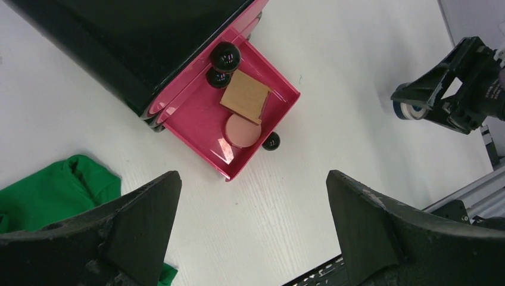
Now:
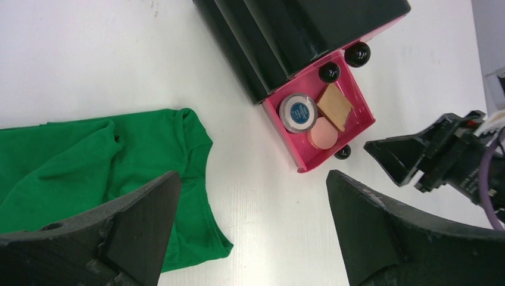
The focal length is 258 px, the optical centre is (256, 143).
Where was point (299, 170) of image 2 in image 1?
[226, 179]
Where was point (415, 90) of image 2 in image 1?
[350, 35]
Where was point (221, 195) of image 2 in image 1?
hidden
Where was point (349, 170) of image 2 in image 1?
[288, 154]
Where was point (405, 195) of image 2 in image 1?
[362, 158]
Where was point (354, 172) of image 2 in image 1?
[294, 154]
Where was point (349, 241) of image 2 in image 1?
on the gripper
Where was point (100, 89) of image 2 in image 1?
out of view
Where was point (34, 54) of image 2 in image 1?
out of view
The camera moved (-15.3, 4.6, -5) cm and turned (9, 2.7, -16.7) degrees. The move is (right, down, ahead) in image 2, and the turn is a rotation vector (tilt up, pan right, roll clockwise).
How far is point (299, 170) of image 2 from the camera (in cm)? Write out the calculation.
Match in image 1: (226, 179)
Lens distortion: small
Without the rotation = (226, 179) rotated by (-9, -2.7, 16.7) degrees = (197, 209)
Disparity in x = 197 − 299 = -102 px
Pixels from centre = 197 − 256 = -59 px
Depth = (focal length × move right − pixels from centre × move ahead) / disparity = (258 × (-15.3) − (-59) × (-5)) / (-102) = (-3947.4 − 295) / (-102) = -4242.4 / (-102) = 41.6 cm
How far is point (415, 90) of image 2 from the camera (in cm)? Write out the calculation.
Match in image 1: (350, 35)
Lens distortion: small
Without the rotation = (350, 35) rotated by (-9, -2.7, 16.7) degrees = (353, 108)
Disparity in x = 353 − 415 = -62 px
Pixels from centre = 353 − 256 = 97 px
Depth = (focal length × move right − pixels from centre × move ahead) / disparity = (258 × (-15.3) − 97 × (-5)) / (-62) = (-3947.4 − (-485)) / (-62) = -3462.4 / (-62) = 55.8 cm
